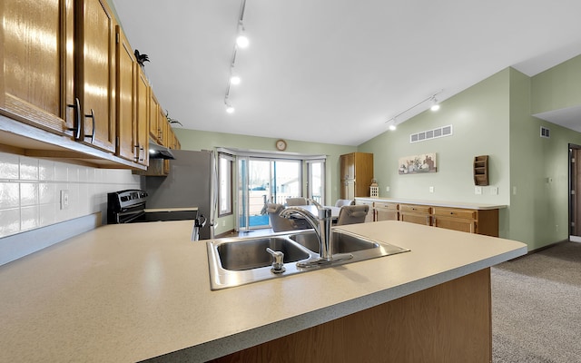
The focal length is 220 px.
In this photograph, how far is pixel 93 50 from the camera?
0.90 m

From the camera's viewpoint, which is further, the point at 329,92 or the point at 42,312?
the point at 329,92

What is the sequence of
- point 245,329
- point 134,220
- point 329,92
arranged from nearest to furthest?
point 245,329 → point 134,220 → point 329,92

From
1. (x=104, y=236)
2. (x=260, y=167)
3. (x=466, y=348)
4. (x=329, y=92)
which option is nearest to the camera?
(x=466, y=348)

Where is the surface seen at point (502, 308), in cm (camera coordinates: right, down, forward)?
(202, 121, 211)

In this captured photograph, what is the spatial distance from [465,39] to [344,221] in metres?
2.68

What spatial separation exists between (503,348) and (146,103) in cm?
326

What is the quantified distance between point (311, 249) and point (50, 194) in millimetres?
1434

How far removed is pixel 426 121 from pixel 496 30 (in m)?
1.92

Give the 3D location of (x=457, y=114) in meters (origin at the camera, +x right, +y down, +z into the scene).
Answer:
(2.95, -1.18, 3.92)

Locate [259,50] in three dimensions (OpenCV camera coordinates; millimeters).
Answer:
(-368, -1541, 2602)

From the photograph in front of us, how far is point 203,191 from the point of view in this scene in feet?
9.29

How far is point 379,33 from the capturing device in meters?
2.53

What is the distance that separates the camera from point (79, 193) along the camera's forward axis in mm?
1400

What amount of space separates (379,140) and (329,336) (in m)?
5.41

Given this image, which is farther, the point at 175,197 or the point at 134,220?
the point at 175,197

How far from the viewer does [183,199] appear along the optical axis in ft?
9.12

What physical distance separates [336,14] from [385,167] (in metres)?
3.85

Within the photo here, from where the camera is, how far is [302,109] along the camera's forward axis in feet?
13.5

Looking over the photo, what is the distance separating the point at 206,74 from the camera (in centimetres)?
292

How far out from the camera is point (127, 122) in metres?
1.29

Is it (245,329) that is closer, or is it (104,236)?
(245,329)

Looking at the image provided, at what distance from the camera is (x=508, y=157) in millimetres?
3262
